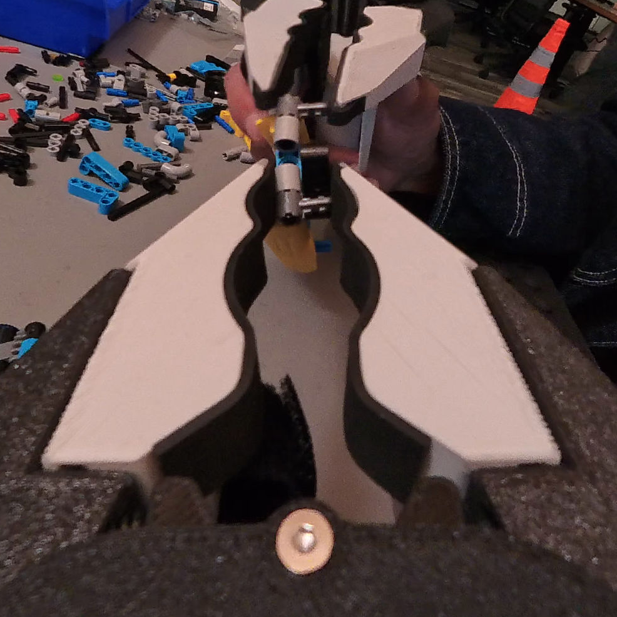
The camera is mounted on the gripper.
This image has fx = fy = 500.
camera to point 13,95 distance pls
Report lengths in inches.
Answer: I'd say 14 in.
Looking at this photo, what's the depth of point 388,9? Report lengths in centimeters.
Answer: Approximately 20 cm.
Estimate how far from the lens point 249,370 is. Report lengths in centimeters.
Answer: Roughly 8 cm from the viewpoint.
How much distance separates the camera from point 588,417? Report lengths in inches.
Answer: I'd estimate 3 in.
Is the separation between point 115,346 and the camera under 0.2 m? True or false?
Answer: True
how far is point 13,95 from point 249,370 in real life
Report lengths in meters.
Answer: They're about 0.39 m apart.
